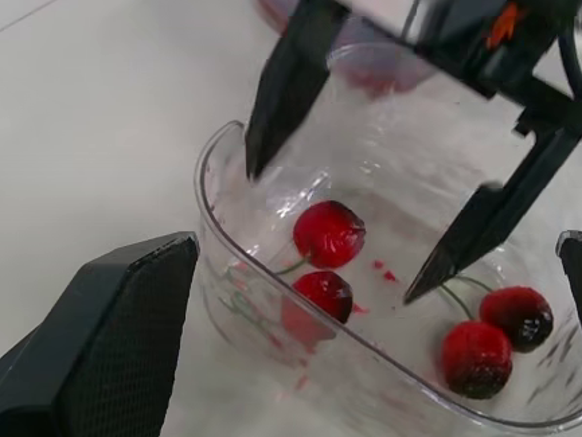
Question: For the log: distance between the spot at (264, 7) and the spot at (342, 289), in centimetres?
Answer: About 23.3 centimetres.

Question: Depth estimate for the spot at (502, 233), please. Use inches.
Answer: It's roughly 6.9 inches from the lens.

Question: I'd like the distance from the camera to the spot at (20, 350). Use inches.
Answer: 2.5 inches from the camera.

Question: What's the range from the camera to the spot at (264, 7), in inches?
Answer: It's 14.4 inches away.

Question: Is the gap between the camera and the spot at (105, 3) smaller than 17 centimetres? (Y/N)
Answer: N

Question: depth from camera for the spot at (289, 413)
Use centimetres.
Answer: About 19.1 centimetres from the camera.

